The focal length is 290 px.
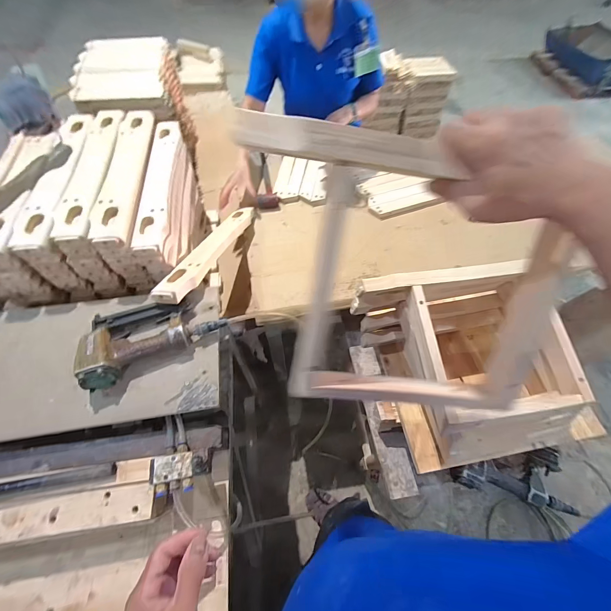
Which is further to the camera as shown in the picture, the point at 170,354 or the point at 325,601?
the point at 170,354

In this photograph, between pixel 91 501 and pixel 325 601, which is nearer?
pixel 325 601

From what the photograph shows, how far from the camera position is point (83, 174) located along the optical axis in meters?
0.673

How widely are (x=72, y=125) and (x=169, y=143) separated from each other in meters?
0.234

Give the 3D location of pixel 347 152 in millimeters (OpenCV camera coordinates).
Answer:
(43, -154, 296)

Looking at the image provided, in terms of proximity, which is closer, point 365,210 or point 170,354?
point 170,354

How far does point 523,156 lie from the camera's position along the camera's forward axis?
0.825 ft

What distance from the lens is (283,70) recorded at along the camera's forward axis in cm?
98.5

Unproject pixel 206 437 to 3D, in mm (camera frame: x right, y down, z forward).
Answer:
(-190, 254, 567)

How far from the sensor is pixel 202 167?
129.1 centimetres

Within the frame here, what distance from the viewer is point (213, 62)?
82.78 inches

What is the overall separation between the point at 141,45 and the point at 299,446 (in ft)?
5.654

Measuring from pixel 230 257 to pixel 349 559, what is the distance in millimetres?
869

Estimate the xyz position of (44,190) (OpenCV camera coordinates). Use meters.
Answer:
(-0.573, -0.253, 0.646)

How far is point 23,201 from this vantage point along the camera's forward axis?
2.052 feet

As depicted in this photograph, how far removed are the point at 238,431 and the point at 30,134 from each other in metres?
1.090

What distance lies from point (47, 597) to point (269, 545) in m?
0.733

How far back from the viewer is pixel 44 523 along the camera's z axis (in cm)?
49.3

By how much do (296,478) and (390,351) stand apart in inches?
34.09

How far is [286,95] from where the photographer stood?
1.044 m

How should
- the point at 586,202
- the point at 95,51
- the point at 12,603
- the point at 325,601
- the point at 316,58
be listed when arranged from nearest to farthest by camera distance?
the point at 586,202, the point at 325,601, the point at 12,603, the point at 316,58, the point at 95,51

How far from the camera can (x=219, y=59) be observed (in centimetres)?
212.1

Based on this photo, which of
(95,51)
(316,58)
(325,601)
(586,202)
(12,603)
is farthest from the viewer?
(95,51)
